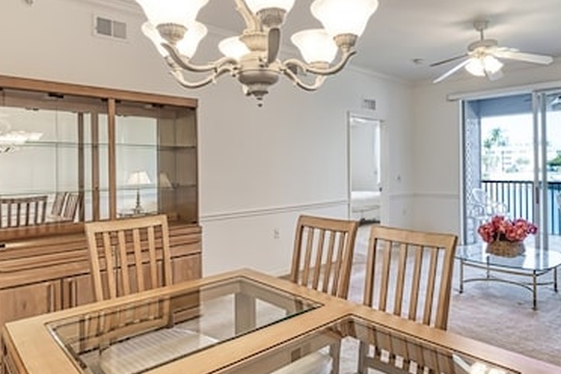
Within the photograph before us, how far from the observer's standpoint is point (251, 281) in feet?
7.60

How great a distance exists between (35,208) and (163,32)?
7.49 feet

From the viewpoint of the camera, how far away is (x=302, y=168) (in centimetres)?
504

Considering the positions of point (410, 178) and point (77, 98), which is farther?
point (410, 178)

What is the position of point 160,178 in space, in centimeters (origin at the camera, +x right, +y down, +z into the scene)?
(-104, -9, 384)

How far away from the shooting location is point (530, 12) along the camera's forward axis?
11.2 ft

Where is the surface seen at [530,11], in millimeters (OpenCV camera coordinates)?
(2235, -1570, 3373)

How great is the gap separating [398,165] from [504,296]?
291 cm

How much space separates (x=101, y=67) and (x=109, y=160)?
85 centimetres

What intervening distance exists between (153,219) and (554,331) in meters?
3.06

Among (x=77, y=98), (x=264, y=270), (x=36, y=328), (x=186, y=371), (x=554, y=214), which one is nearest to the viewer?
(x=186, y=371)

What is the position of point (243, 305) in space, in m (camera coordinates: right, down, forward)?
(-0.17, 0.58, 2.12)

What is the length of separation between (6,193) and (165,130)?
4.04 ft

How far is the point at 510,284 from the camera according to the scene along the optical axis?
13.4ft

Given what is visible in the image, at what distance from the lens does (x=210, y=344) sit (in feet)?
5.25

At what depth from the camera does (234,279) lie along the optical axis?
2352mm

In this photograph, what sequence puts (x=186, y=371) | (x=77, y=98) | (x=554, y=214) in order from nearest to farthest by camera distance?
(x=186, y=371), (x=77, y=98), (x=554, y=214)

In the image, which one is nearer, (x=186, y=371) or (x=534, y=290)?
(x=186, y=371)

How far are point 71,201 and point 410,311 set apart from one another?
8.97 ft

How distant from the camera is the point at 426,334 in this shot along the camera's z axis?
1.52 meters

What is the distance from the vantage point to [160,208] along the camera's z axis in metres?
3.83

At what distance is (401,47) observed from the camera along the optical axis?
15.1ft

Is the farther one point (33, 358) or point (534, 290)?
point (534, 290)
